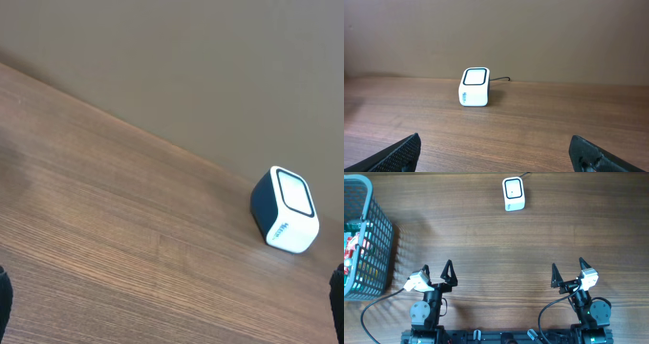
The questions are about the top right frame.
**how far from the short dark marking at (464,97) are the gripper tips right now
Use cm.**
My estimate: 39.1 cm.

